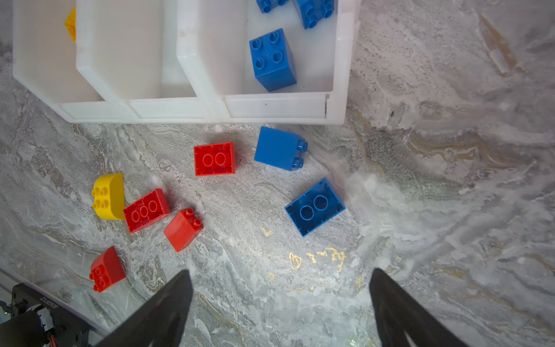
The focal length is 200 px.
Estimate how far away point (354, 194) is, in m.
0.190
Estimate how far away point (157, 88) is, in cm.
25.1
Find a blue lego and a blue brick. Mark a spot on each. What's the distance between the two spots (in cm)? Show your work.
Blue lego: pixel (318, 205), depth ~ 18.1 cm
Blue brick: pixel (282, 147), depth ~ 17.8 cm
Offset across the image ~ 6.0 cm
Depth offset = 18.1 - 17.8 = 0.3 cm
Total distance = sqrt(offset across the image**2 + depth offset**2) = sqrt(6.0**2 + 0.3**2) = 6.0 cm
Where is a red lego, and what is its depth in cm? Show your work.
Location: (149, 208)
Edges: (139, 199), (152, 223)
Size in pixels = sqrt((152 - 139)**2 + (223 - 199)**2) = 27 px
Actual size ~ 3.4 cm
Depth = focal length * actual size / size in pixels = 200 * 3.4 / 27 = 25.2 cm
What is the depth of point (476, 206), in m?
0.162
